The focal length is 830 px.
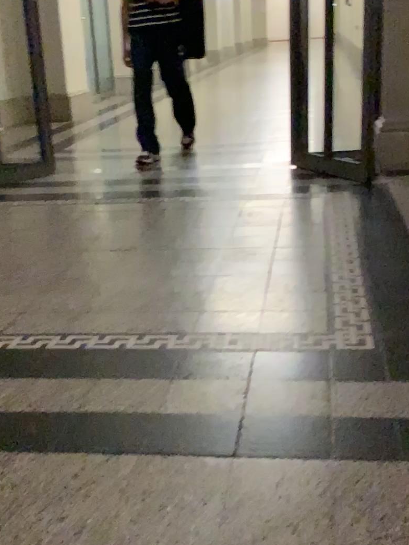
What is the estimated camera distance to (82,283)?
3.00 metres

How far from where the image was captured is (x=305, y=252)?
3.22 metres

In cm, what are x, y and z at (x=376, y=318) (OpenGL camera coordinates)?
(51, -14, -248)

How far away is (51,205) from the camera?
445 centimetres

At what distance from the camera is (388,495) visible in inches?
61.1

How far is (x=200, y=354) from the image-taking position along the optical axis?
2.28 metres

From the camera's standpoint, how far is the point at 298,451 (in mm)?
1731

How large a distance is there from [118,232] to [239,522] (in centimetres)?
237

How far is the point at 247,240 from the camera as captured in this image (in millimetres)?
3450

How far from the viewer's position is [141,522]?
58.7 inches

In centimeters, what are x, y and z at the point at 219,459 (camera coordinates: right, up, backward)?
(3, -39, -171)

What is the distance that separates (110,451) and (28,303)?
116 centimetres

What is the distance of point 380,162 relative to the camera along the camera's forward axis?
4830 millimetres

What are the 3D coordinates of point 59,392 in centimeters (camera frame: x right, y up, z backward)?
(-37, -30, -208)
